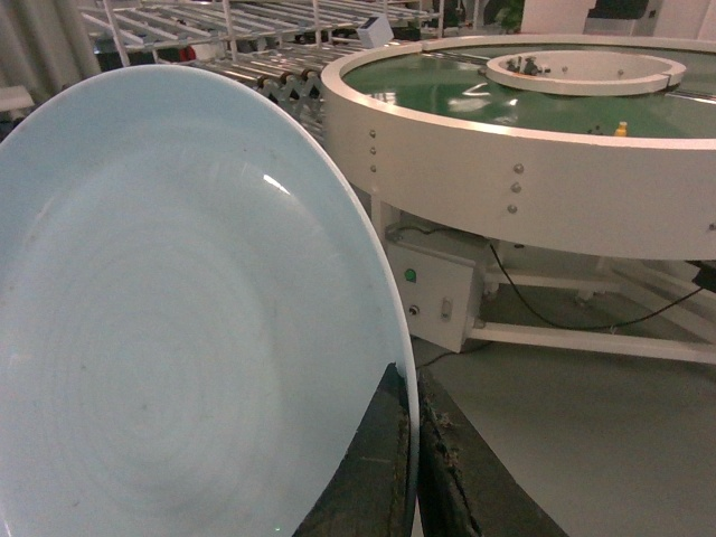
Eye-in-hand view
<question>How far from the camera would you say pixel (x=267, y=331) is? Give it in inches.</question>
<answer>4.9 inches</answer>
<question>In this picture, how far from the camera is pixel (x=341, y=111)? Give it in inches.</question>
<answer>47.5 inches</answer>
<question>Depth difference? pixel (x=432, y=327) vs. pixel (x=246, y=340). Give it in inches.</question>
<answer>46.9 inches</answer>
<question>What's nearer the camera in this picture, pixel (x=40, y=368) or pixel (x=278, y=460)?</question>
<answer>pixel (x=278, y=460)</answer>
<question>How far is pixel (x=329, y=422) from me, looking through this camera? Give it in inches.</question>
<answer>4.1 inches</answer>
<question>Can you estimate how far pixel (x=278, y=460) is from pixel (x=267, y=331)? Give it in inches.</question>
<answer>1.3 inches</answer>
